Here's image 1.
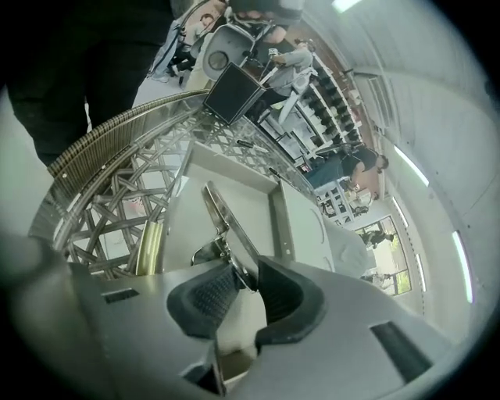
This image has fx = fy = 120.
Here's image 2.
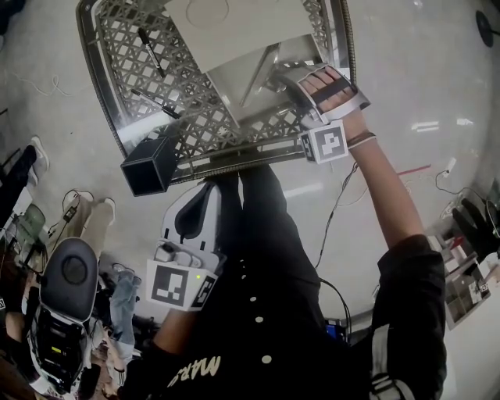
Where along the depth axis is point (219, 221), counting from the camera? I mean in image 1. Approximately 132 millimeters
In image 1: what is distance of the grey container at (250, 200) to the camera Approximately 191 millimeters
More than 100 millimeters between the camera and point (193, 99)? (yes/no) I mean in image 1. Yes
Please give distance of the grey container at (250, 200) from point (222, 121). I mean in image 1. Approximately 216 millimeters
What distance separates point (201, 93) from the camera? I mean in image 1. Approximately 258 millimeters
